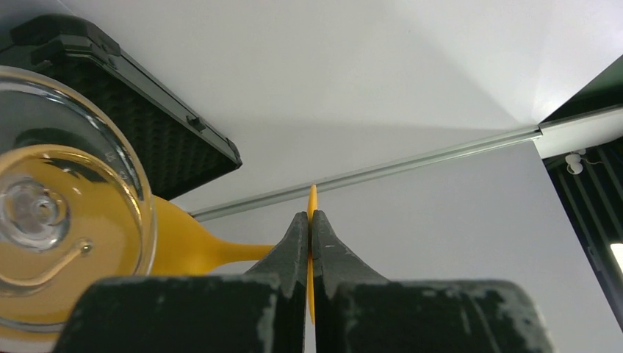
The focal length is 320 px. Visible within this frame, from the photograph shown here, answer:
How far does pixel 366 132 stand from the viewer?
24.38 inches

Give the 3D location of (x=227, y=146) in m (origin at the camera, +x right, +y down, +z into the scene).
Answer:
(-0.136, -0.047, 0.483)

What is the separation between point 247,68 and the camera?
367mm

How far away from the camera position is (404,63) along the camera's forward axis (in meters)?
0.432

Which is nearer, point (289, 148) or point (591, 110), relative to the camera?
point (289, 148)

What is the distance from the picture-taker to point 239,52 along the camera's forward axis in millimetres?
340

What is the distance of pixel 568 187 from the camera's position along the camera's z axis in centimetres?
221.6

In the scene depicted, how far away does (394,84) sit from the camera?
0.474 m

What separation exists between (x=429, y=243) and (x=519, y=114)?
362 mm

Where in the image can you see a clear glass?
(66, 206)

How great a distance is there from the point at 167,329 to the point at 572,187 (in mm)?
2802

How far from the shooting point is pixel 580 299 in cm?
70.9

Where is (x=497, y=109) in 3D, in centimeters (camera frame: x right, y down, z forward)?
(37.3, -14.1, 64.9)

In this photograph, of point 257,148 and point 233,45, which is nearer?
point 233,45

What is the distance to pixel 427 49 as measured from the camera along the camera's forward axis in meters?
0.415

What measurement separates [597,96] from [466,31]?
3.740ft

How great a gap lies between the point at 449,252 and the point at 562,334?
0.931ft

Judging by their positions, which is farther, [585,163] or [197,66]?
[585,163]
